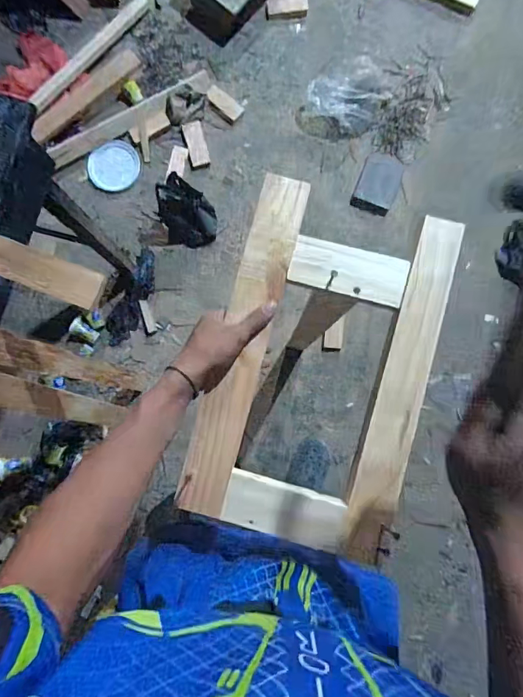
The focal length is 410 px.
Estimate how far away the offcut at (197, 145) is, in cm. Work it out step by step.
Opposite edges: (189, 122), (202, 167)
Physical span ≈ 16.6 cm
Apparent span = √((202 − 189)² + (167 − 122)²) = 47 px
Distance from the camera = focal length × physical span / apparent span = 410 × 16.6 / 47 = 144.8 cm
